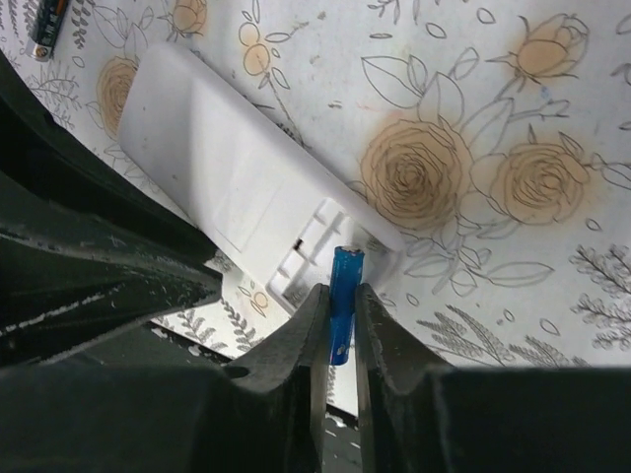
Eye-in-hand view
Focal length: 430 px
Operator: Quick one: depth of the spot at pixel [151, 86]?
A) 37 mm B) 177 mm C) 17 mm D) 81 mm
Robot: B)
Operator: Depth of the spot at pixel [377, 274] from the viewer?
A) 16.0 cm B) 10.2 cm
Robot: A)
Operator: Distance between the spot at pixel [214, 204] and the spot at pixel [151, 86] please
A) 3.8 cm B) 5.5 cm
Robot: B)
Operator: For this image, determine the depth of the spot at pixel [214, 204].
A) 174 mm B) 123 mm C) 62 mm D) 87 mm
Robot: A)
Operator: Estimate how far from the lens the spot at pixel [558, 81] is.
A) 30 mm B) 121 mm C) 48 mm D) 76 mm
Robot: B)
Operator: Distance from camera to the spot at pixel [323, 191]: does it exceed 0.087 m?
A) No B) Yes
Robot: B)
